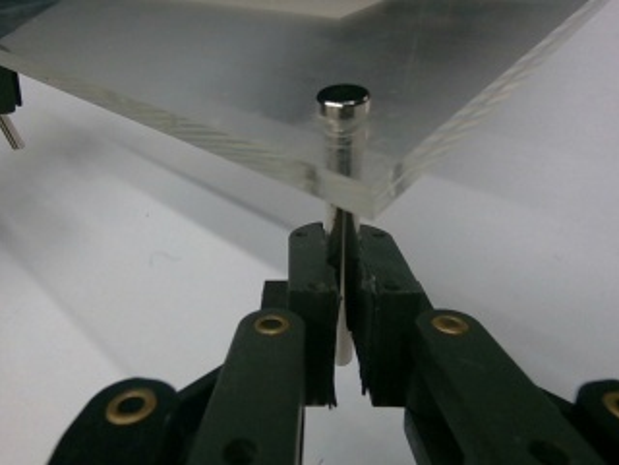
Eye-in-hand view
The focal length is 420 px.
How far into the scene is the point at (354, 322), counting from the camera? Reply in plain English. The picture puts the point at (354, 322) at a depth of 0.08 meters.
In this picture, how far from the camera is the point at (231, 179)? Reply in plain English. The point at (231, 179) is at a depth of 0.22 meters.
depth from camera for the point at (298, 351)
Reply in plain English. From where the picture was taken, the point at (298, 351) is about 0.06 meters away.
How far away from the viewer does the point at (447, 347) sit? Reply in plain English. The camera is separated from the point at (447, 347) by 0.06 meters.
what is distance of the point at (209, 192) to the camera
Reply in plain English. The point at (209, 192) appears at a camera distance of 0.21 meters.
